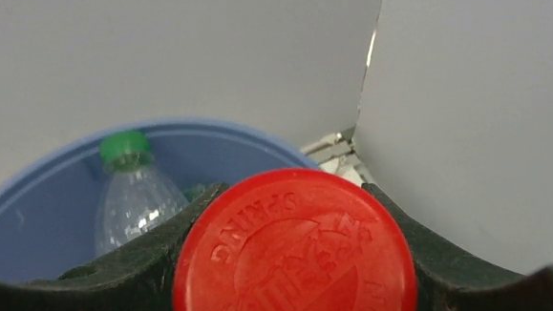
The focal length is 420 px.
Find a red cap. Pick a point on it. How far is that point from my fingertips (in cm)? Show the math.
Where the fingertips would meet: at (294, 191), depth ≈ 14.9 cm
Red cap: at (294, 290), depth ≈ 6.9 cm
Forward = object depth - fingertip depth = 6.9 - 14.9 = -8.0 cm
Right of the fingertips ≈ 0.4 cm
Down from the fingertips ≈ 0.7 cm
Straight-line distance = √(forward² + right² + down²) = √((-8.0)² + 0.4² + 0.7²) = 8.0 cm
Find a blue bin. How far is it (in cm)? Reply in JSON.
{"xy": [22, 238], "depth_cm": 26.8}
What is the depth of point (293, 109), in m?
0.576
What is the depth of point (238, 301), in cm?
6.8
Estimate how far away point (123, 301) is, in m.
0.060
